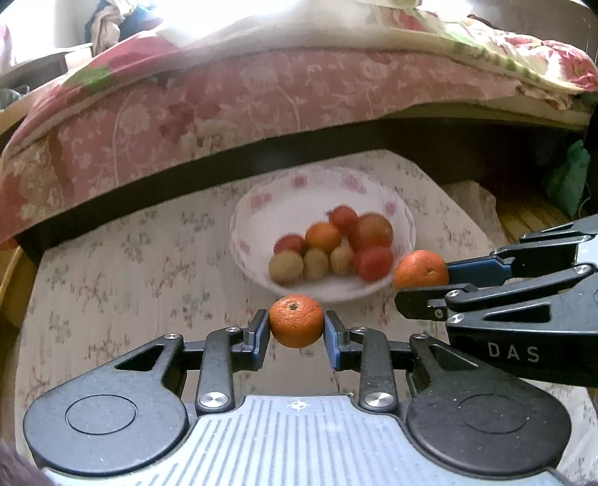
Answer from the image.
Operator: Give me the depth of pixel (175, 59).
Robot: 24.1 centimetres
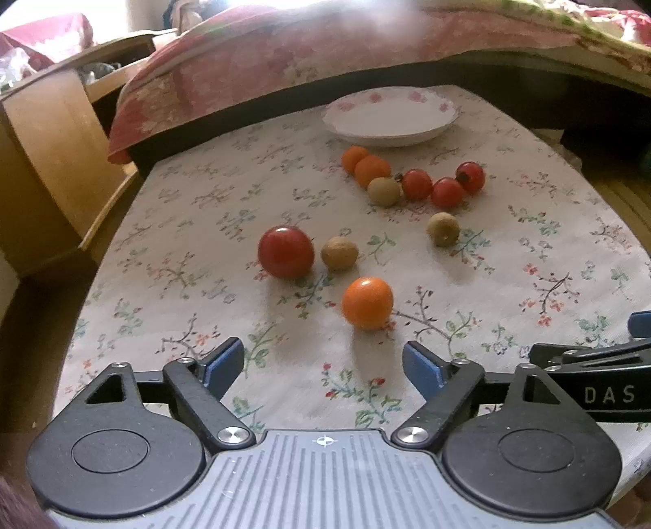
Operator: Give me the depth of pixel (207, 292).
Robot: 24.6 centimetres
